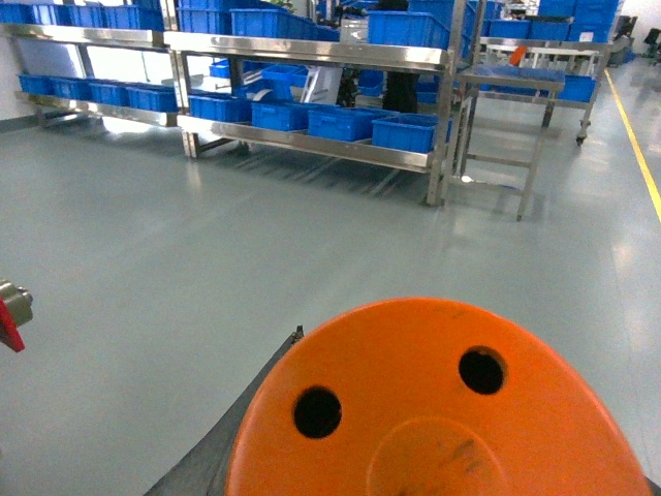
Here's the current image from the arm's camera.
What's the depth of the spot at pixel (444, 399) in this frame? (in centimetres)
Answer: About 7.8 cm
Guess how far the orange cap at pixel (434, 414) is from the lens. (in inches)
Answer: About 3.0 in
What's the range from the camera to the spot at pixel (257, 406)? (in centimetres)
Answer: About 7.9 cm
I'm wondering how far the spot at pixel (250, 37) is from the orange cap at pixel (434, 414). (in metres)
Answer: About 2.807 m
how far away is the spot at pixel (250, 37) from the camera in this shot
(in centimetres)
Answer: About 247.7 cm
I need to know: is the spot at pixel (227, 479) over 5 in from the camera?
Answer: No
